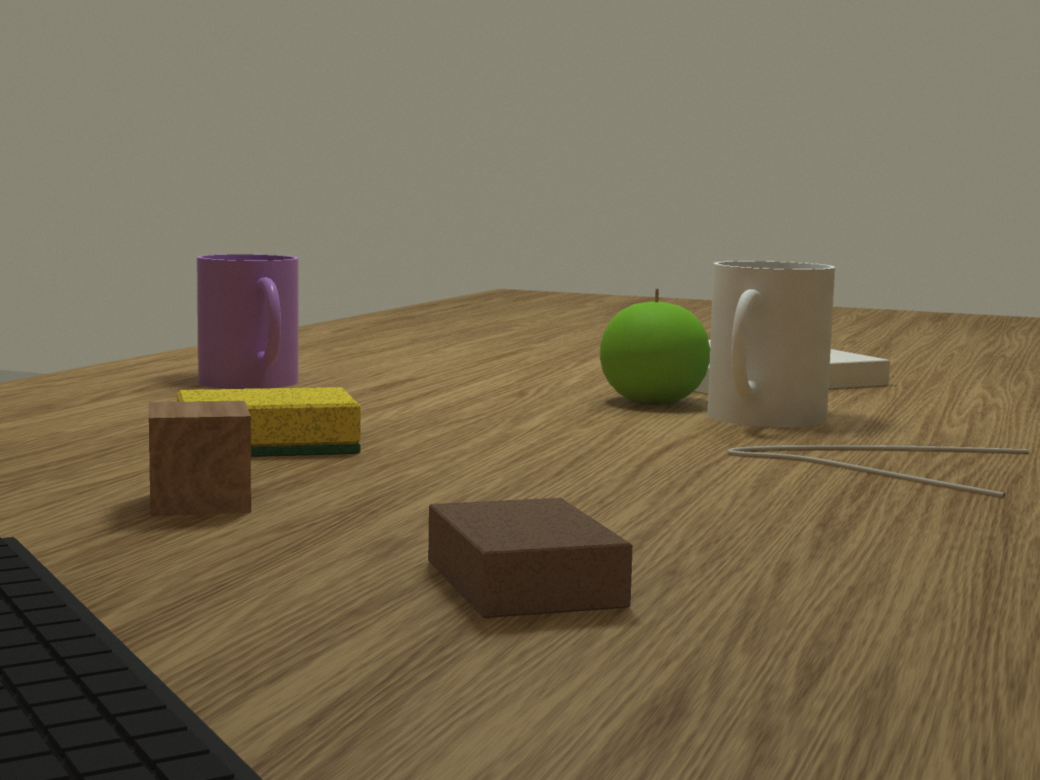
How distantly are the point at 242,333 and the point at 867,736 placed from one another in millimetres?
767

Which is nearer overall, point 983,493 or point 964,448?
point 983,493

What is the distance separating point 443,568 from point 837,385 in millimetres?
659

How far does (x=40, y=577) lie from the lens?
1.873 feet

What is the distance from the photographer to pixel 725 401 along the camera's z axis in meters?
1.05

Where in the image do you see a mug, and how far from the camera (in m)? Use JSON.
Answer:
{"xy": [248, 321], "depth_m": 1.152}

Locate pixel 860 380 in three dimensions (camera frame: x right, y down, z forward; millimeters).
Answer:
(281, -8, 1239)

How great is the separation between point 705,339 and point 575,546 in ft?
1.76

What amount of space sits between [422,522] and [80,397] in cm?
45.6

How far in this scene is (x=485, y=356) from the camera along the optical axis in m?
1.39

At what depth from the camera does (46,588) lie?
1.825ft

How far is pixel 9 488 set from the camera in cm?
79.9

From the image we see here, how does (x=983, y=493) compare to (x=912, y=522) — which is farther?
(x=983, y=493)

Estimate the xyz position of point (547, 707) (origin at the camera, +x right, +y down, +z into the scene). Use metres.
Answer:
(0.009, 0.104, 0.494)

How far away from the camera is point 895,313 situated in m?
1.91

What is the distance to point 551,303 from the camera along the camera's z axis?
1.93m

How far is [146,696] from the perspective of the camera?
44.8cm

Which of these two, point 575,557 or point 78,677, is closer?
point 78,677
